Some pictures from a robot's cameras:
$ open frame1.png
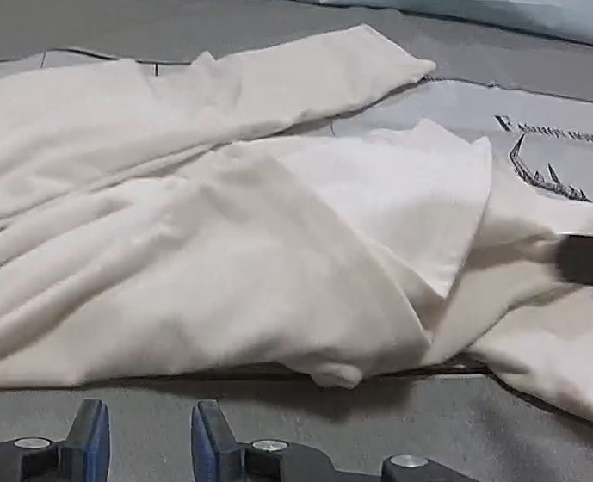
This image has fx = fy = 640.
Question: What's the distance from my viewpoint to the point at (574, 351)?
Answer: Roughly 36.1 centimeters

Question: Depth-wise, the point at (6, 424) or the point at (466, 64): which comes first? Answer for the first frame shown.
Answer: The point at (6, 424)

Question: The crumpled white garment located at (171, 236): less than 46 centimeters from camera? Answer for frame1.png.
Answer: Yes

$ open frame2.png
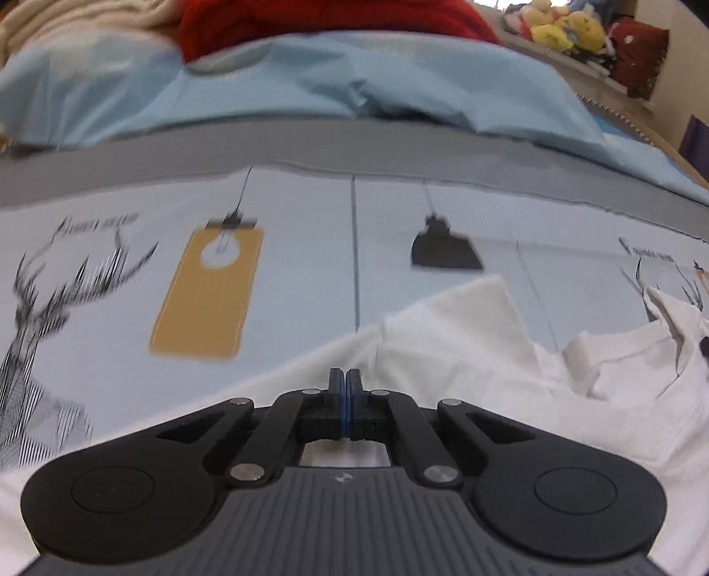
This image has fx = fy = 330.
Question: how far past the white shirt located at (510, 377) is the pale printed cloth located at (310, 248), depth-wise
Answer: Roughly 6.4 centimeters

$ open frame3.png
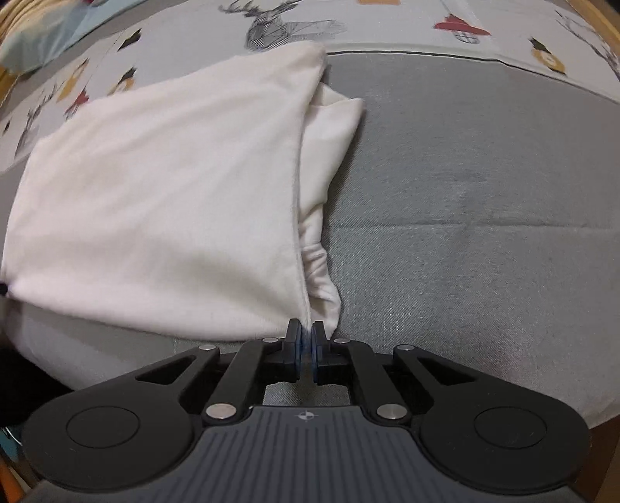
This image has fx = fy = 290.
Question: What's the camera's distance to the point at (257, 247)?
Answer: Roughly 16.6 centimeters

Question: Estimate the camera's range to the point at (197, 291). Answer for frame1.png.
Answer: Roughly 29.4 centimeters

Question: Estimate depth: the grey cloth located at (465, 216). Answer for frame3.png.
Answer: Roughly 19.1 centimeters

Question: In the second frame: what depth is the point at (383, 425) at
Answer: Roughly 9.8 centimeters

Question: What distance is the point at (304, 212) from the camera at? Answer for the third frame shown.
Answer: Roughly 19.0 centimeters

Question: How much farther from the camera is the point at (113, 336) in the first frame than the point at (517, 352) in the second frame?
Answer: 11.8 centimeters

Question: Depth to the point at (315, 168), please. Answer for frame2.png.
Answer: Roughly 29.8 centimeters

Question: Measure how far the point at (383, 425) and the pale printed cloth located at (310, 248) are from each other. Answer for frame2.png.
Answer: Roughly 15.1 centimeters

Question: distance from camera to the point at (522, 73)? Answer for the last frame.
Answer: Roughly 21.1 centimeters

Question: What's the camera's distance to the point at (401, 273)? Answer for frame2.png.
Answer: Roughly 21.5 centimeters

